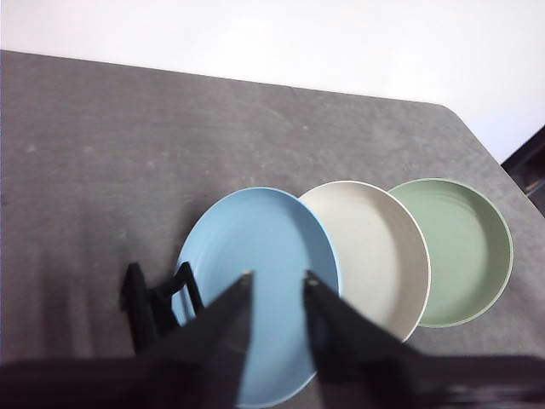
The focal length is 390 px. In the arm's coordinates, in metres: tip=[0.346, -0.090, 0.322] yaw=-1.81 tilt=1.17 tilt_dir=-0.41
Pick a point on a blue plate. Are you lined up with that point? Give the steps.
Blue plate: pixel (255, 264)
Going straight down, the gripper lands: below the picture
Gap right in the picture ≈ 0.057 m
Gap up in the picture ≈ 0.167 m
Picture right, in the arm's axes = (cos(yaw), sin(yaw)) = (cos(-1.81), sin(-1.81)) = (-0.237, -0.972)
Picture up, in the arm's axes = (-sin(yaw), cos(yaw)) = (0.972, -0.237)
Move = gap right · picture right + gap up · picture up = 0.057 · (-0.237, -0.972) + 0.167 · (0.972, -0.237) = (0.149, -0.095) m
New position = tip + move = (0.346, -0.090) + (0.149, -0.095) = (0.495, -0.185) m
Length of the move = √(0.149² + (-0.095)²) = 0.177 m
Lined up (within 0.02 m)? 0.177 ≥ 0.02, so no
